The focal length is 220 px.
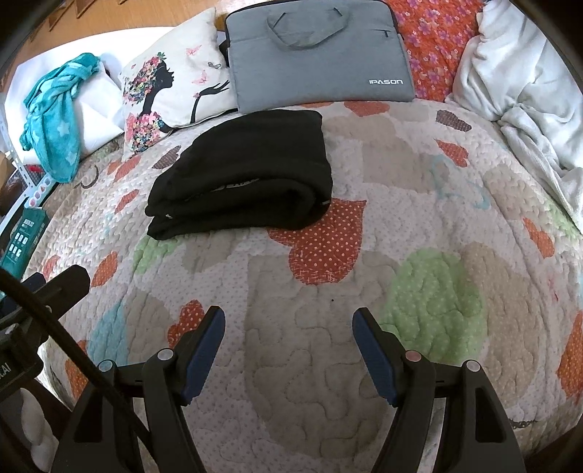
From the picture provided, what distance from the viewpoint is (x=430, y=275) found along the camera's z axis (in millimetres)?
134

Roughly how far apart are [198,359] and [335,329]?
84mm

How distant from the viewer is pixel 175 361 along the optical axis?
0.218 feet

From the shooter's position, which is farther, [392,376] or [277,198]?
[277,198]

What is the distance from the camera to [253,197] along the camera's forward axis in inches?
6.58

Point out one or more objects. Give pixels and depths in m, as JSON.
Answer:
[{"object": "pants", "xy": [247, 170], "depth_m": 0.164}]

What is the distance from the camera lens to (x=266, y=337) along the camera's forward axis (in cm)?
13.3

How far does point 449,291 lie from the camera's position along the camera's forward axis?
12.0cm

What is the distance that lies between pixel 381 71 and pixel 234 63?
304mm

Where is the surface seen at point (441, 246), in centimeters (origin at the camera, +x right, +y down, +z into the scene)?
(12.1, -0.3, 14.7)

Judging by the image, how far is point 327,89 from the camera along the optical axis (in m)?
0.351

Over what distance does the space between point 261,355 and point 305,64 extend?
1.587 ft

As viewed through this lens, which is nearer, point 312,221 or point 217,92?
point 312,221

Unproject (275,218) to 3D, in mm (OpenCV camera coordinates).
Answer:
(-10, -26, 182)

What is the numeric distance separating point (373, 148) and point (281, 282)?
8.14 inches

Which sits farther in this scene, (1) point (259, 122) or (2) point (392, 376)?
(1) point (259, 122)

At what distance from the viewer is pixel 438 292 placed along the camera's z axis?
12.4cm

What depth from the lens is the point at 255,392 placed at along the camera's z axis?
11.2 centimetres
